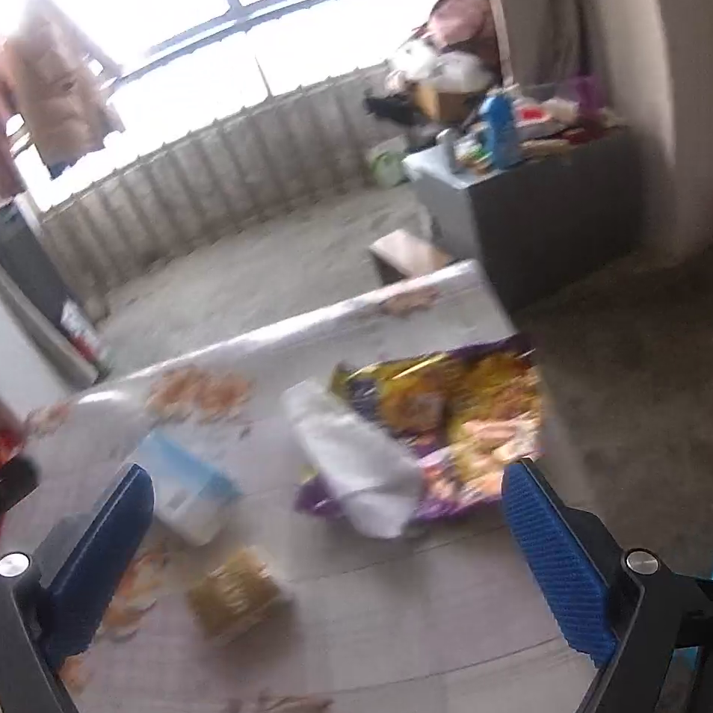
To fit around the white tissue at pixel column 374, row 476, the fingers should spread 3 inches.
In camera coordinates, the white tissue at pixel column 374, row 476 has a depth of 15 inches.
